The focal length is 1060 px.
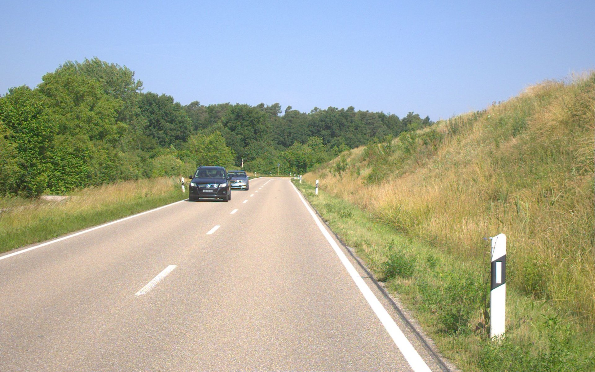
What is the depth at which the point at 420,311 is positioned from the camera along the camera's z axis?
1142 cm

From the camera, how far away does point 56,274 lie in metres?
14.6

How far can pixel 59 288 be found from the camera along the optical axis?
13.0 meters

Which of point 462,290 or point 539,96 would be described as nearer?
point 462,290

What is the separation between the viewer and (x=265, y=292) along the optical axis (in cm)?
1293

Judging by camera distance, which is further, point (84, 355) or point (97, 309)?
point (97, 309)

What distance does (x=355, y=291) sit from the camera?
13039 mm

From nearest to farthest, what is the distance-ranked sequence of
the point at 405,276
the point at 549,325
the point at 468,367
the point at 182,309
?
the point at 468,367 → the point at 549,325 → the point at 182,309 → the point at 405,276

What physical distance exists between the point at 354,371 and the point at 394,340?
1.50m

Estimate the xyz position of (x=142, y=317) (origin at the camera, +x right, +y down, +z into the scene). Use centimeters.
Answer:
(-155, 136, 1073)

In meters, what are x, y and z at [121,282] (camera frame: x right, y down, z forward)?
(-2.25, 1.29, 13.73)

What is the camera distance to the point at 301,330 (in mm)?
10042

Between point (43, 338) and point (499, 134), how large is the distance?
31.2 meters

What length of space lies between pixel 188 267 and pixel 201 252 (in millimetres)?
2647

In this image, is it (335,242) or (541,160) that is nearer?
(335,242)

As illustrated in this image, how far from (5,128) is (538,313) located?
4545 centimetres

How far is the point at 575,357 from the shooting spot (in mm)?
7959

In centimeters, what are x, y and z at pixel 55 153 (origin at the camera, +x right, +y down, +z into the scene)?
(-1299, -156, 5757)

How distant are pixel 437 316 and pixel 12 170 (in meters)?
42.6

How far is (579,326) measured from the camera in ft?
35.1

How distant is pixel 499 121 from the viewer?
4143cm

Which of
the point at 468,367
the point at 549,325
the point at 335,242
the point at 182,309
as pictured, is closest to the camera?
the point at 468,367

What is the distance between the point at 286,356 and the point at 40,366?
6.37 feet
